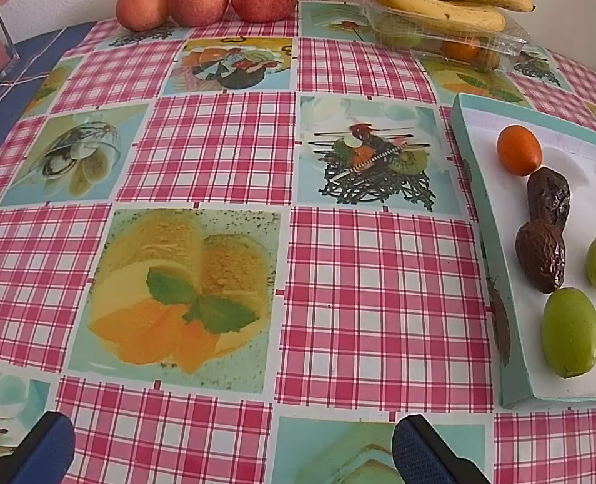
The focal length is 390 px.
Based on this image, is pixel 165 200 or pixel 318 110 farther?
pixel 318 110

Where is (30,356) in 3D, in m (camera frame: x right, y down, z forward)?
(-0.163, 0.066, 0.186)

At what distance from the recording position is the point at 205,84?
12.91 inches

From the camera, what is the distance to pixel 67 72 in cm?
36.6

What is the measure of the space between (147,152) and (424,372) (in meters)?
0.251

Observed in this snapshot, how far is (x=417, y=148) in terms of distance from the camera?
29.0 cm

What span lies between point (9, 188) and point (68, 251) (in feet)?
0.382

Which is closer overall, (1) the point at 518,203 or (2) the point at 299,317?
(2) the point at 299,317

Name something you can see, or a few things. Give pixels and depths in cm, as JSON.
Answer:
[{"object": "teal-rimmed white tray", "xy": [476, 188], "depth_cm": 24.5}]

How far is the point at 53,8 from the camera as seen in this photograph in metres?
0.445

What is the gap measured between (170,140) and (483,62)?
1.143 feet

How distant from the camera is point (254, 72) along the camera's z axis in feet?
1.107

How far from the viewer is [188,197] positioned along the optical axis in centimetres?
25.5

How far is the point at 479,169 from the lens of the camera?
0.235m

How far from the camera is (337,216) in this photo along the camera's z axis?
0.813 feet

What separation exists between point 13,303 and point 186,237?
13.1 centimetres

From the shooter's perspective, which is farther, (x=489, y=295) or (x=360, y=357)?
(x=489, y=295)

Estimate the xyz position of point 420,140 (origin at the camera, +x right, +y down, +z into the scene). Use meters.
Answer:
(0.100, -0.084, 0.294)
